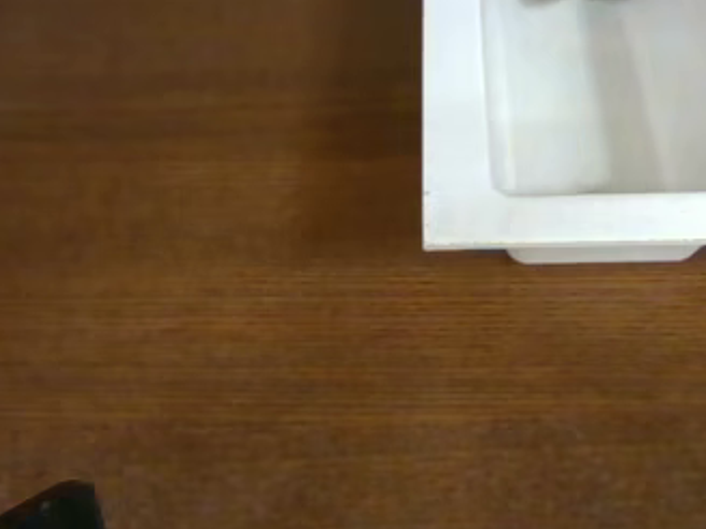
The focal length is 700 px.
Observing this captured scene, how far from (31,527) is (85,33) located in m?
0.256

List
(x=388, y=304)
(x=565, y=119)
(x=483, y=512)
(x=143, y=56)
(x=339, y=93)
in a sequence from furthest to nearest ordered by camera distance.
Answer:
(x=143, y=56)
(x=339, y=93)
(x=565, y=119)
(x=388, y=304)
(x=483, y=512)

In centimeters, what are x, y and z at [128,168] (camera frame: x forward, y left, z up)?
(25.6, 7.7, 3.3)

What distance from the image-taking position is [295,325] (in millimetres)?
214

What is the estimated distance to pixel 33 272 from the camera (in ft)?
0.776

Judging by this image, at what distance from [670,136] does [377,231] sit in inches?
4.18

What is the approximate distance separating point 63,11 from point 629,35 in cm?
23.1

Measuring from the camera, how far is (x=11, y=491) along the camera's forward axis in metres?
0.198

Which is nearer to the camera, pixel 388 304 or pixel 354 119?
pixel 388 304

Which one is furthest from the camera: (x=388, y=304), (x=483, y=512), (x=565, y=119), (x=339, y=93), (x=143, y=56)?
(x=143, y=56)

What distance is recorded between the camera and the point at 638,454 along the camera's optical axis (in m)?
0.179

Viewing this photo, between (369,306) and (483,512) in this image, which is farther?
(369,306)

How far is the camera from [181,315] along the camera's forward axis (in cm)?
22.1

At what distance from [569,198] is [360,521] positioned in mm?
98

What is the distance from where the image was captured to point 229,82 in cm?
27.3

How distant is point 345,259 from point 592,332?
8.0 cm

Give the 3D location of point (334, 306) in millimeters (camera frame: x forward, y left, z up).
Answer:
(215, 5, -13)

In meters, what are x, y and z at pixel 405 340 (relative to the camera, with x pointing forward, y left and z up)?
(0.206, -0.016, -0.023)

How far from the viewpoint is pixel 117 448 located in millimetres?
201

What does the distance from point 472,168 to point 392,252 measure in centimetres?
5.6

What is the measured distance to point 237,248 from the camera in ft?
0.760

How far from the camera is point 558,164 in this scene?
0.232 metres
